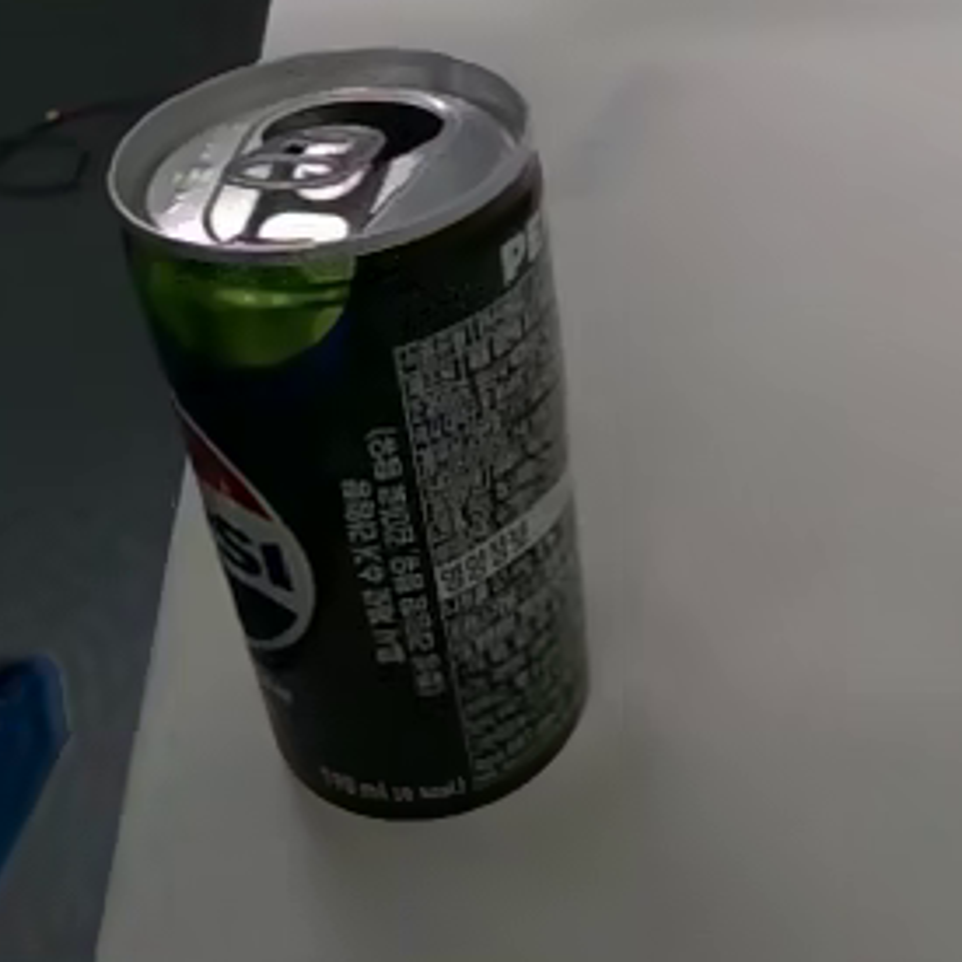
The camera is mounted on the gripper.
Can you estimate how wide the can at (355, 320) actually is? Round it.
5 centimetres
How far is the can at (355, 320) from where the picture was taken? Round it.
15 centimetres
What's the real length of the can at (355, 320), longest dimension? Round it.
11 centimetres
